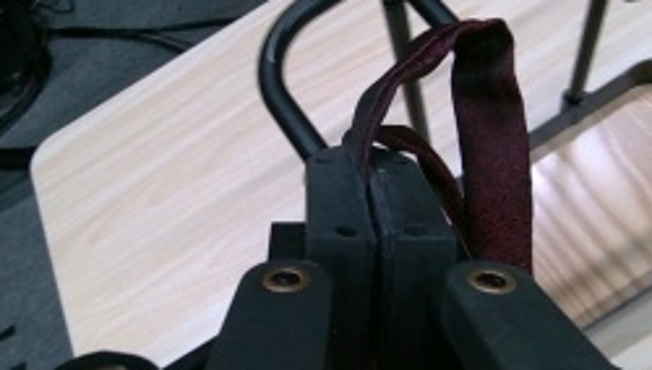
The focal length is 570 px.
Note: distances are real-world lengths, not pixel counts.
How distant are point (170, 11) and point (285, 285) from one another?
4.800 ft

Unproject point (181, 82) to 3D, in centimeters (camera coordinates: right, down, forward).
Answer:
(-11.1, -7.9, 43.1)

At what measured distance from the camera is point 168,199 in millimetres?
382

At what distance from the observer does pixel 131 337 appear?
34.1 centimetres

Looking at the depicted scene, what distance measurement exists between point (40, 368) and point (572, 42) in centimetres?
106.6

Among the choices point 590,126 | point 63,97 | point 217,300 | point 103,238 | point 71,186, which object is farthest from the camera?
point 63,97

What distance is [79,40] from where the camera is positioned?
4.784 feet

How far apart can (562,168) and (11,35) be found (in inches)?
55.86

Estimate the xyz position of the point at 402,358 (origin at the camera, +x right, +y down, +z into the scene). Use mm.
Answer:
(12, 27, 88)

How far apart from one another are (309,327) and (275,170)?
30.4 cm

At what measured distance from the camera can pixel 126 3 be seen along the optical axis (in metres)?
1.482

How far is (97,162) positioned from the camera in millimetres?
416

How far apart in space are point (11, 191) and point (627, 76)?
130.6cm

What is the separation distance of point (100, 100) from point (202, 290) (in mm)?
1127

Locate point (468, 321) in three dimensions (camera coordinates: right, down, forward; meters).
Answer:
(0.018, 0.017, 0.070)

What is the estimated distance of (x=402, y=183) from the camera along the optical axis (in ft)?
0.354

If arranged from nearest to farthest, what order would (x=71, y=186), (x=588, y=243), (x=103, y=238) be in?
(x=588, y=243) < (x=103, y=238) < (x=71, y=186)

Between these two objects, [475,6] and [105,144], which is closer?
[475,6]

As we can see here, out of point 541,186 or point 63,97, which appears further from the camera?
point 63,97

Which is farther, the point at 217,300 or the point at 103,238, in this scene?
the point at 103,238

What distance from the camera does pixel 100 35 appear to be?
1.441 metres

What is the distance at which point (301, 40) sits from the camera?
41.7cm

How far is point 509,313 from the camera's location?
7.0 centimetres
